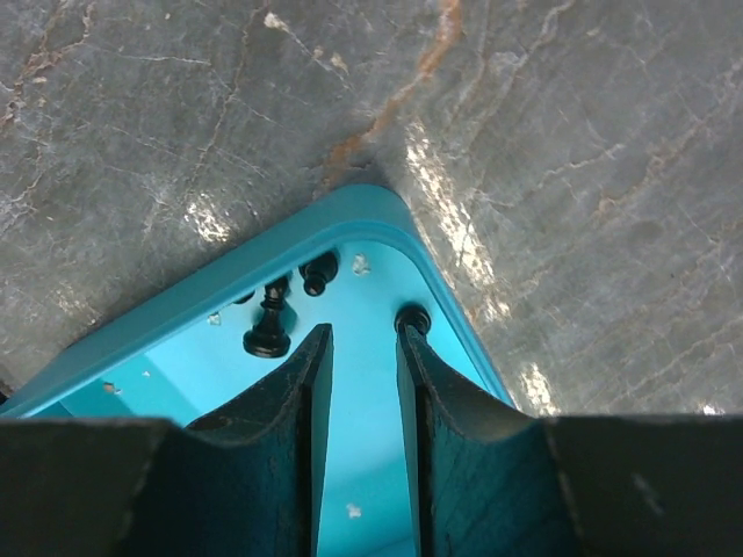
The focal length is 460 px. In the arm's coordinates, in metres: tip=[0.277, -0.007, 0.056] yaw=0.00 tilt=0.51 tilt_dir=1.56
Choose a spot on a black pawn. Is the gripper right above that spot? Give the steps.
Black pawn: pixel (320, 269)
Going straight down, the gripper lands at: (362, 285)
Offset right in the picture ~ -0.016 m
Offset up in the picture ~ 0.010 m
Picture right, in the arm's axes = (cos(yaw), sin(yaw)) = (cos(0.00), sin(0.00)) = (1.000, 0.000)
Picture up, in the arm's axes = (-sin(yaw), cos(yaw)) = (0.000, 1.000)
Move = offset right * picture right + offset up * picture up = -0.016 * (1.000, 0.000) + 0.010 * (0.000, 1.000) = (-0.016, 0.010) m
Target = tip + move = (0.277, -0.007) + (-0.016, 0.010) = (0.261, 0.003) m
Length of the move = sqrt((-0.016)**2 + 0.010**2) = 0.019 m
Lined up (within 0.02 m)? 0.019 < 0.02, so yes
